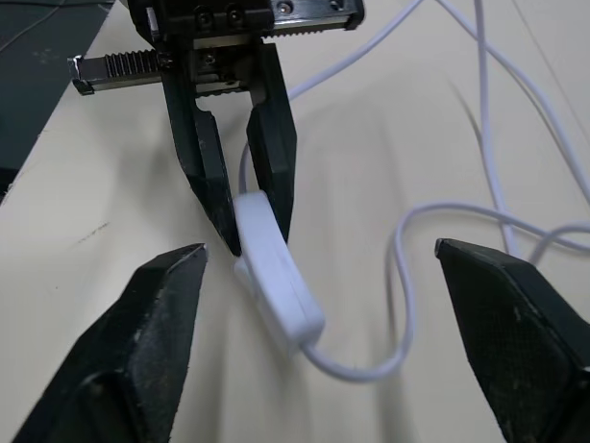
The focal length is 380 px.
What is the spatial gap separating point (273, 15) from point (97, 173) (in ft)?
0.42

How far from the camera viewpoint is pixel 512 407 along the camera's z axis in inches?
2.81

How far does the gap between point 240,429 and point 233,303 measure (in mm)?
52

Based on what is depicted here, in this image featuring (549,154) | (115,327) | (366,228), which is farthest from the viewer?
(549,154)

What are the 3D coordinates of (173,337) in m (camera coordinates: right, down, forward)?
(-0.024, 0.023, 0.074)

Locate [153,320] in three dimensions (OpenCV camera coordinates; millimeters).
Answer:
(-25, 17, 65)

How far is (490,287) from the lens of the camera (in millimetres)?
78

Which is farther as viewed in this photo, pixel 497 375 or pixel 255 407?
pixel 255 407

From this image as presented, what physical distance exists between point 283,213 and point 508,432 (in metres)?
0.09

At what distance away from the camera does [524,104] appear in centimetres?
30.5

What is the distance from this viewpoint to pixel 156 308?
2.63 inches

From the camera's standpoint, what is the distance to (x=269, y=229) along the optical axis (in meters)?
0.12

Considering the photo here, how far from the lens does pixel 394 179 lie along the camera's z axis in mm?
239

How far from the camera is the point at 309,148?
0.776 feet

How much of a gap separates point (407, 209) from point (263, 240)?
0.438 ft

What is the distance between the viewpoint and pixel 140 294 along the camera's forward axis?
69 mm

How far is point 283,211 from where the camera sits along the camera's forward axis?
0.460ft

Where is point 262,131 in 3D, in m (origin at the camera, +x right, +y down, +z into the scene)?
(-0.012, -0.033, 0.140)

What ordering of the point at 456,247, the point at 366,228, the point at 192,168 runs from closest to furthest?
the point at 456,247
the point at 192,168
the point at 366,228

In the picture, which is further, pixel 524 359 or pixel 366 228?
pixel 366 228

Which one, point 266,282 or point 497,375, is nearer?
point 497,375

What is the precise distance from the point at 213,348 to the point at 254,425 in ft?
0.12

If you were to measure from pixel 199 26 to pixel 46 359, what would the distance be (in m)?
0.14
